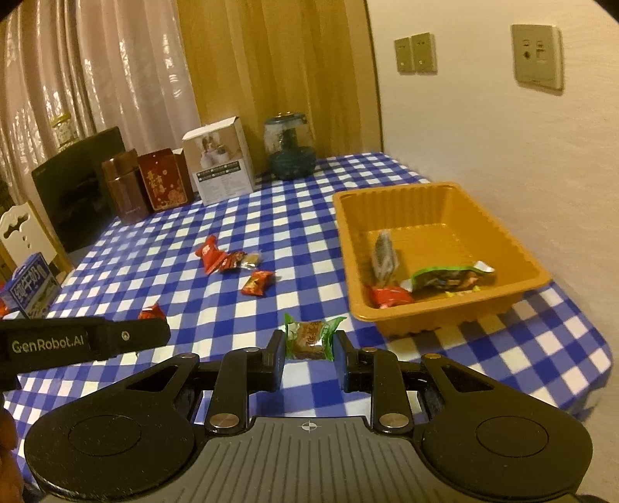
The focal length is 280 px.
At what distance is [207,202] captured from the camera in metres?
0.68

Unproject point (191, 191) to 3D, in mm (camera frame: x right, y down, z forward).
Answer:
(-318, -207, 726)

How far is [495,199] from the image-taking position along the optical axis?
15.46 inches

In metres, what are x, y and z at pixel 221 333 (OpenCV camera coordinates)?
(-0.104, 0.079, 0.332)

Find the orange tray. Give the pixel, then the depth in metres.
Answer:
[503,248], 0.293 metres

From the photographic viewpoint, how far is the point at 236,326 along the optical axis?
0.34 metres

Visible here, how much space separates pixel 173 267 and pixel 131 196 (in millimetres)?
340

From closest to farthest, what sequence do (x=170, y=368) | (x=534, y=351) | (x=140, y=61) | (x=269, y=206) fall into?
(x=170, y=368)
(x=534, y=351)
(x=269, y=206)
(x=140, y=61)

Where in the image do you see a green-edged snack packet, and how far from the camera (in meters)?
(310, 337), 0.138 meters

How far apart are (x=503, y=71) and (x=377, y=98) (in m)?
0.50

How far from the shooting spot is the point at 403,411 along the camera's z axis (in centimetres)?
6.0

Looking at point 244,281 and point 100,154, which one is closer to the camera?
point 244,281

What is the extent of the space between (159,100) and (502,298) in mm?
1741

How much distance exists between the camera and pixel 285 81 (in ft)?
2.15

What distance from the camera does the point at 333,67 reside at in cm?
64.8

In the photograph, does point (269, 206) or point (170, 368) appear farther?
point (269, 206)

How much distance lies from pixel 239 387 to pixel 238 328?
0.28m

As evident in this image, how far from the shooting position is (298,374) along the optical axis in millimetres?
270

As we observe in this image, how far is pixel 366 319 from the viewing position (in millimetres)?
233
